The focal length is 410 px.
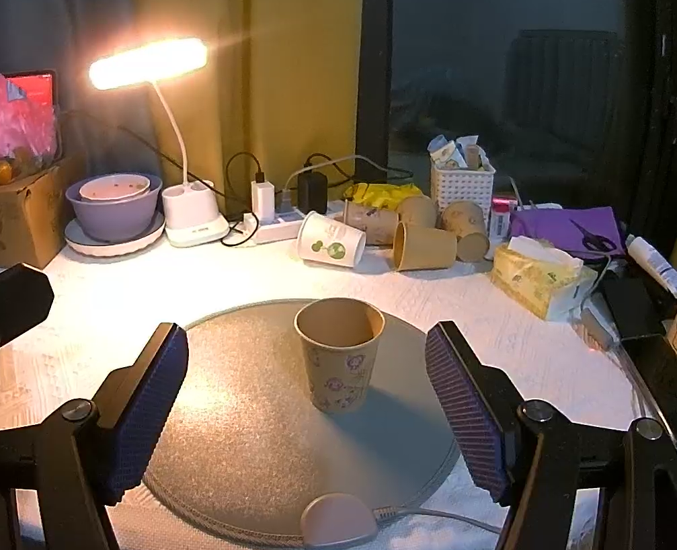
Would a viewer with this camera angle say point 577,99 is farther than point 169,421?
Yes

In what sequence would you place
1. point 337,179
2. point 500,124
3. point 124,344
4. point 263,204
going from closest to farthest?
point 124,344 → point 263,204 → point 337,179 → point 500,124

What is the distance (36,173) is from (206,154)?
0.954 ft

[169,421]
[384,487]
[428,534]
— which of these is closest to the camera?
[428,534]

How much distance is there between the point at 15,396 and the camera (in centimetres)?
30.7

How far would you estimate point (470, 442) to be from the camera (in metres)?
0.088

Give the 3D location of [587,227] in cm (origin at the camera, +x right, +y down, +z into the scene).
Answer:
(42.4, -6.5, 61.0)

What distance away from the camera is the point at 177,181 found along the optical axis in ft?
2.175

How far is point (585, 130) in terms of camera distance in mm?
919

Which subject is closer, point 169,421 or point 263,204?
point 169,421

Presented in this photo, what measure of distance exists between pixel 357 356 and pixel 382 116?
54.4 centimetres

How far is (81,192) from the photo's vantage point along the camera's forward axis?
558 millimetres

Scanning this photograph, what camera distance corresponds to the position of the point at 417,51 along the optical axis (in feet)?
2.243

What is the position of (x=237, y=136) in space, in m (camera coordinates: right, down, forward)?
(-0.170, -0.233, 0.659)

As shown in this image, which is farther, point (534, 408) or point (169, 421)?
point (169, 421)

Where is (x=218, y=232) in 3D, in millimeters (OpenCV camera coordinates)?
(-196, -68, 654)

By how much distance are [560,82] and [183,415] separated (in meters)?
1.018

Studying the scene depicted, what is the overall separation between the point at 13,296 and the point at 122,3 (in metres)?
0.606

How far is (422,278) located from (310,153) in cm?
29.2

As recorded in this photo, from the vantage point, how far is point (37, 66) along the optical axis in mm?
524

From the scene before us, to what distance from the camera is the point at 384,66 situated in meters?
0.676

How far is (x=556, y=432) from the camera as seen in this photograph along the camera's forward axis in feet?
0.235

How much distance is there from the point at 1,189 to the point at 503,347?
69.3cm
